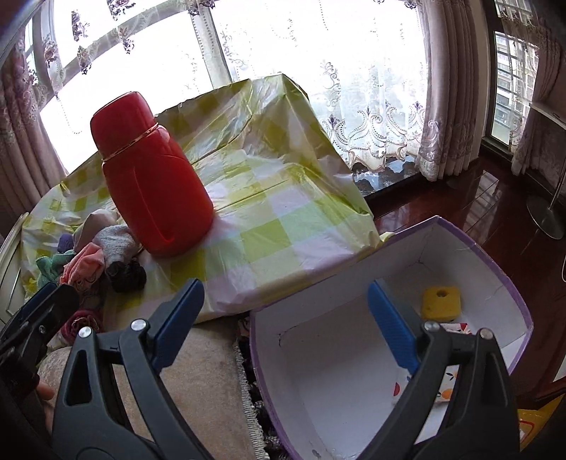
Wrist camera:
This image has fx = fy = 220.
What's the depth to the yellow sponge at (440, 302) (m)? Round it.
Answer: 0.25
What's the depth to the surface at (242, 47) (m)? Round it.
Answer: 0.56
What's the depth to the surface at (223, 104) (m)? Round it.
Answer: 0.57
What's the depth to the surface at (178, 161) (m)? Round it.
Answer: 0.25
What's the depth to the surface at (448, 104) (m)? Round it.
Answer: 0.71
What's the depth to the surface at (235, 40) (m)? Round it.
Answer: 0.53
